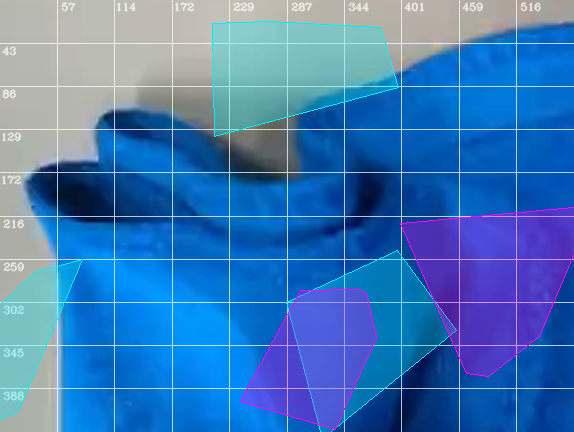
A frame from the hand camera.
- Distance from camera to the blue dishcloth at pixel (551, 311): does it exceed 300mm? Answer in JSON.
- {"value": false}
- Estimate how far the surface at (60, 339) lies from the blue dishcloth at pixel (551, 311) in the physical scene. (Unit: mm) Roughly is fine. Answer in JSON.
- {"value_mm": 106}
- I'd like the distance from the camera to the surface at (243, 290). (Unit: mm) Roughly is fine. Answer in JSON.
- {"value_mm": 153}
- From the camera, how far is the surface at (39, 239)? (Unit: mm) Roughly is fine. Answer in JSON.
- {"value_mm": 182}
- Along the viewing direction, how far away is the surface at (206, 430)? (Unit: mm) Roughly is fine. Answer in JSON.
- {"value_mm": 162}
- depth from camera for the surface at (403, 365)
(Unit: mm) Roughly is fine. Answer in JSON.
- {"value_mm": 149}
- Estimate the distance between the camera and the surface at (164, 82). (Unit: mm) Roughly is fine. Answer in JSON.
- {"value_mm": 164}
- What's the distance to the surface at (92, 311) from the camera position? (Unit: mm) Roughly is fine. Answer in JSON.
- {"value_mm": 168}
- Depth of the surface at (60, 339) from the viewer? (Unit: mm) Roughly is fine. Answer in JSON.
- {"value_mm": 185}
